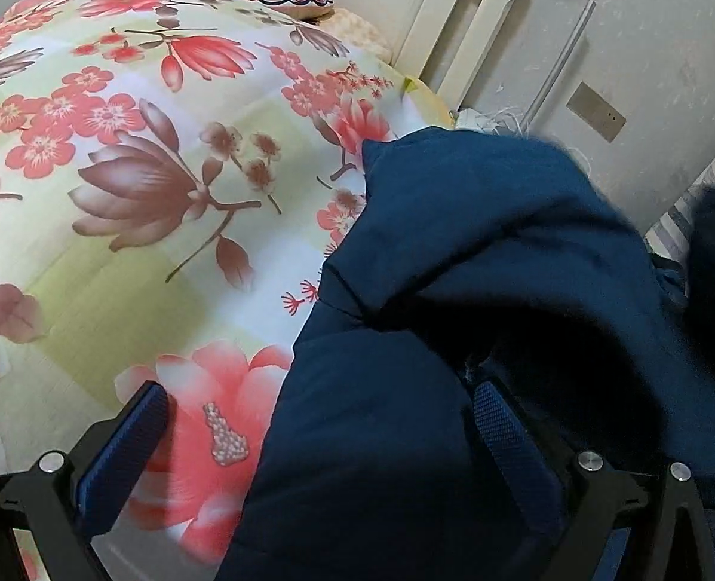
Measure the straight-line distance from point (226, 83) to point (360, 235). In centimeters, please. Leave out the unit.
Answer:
11.7
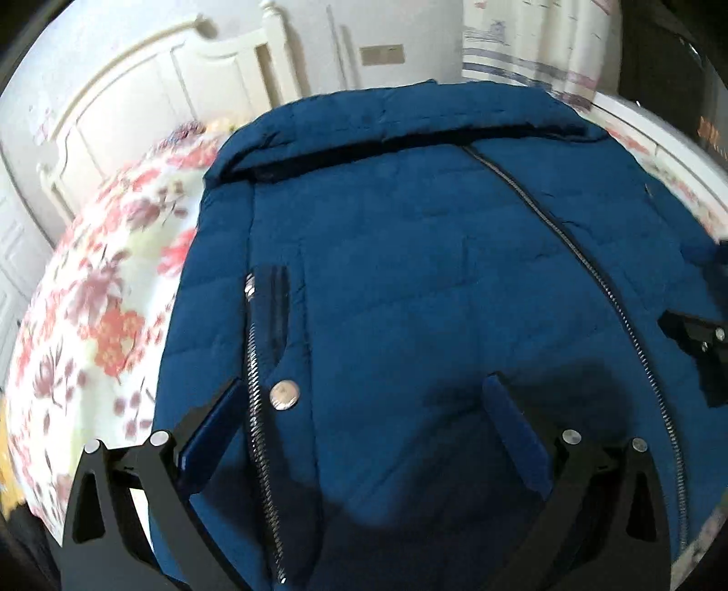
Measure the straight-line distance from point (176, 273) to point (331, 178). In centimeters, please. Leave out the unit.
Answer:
16.4
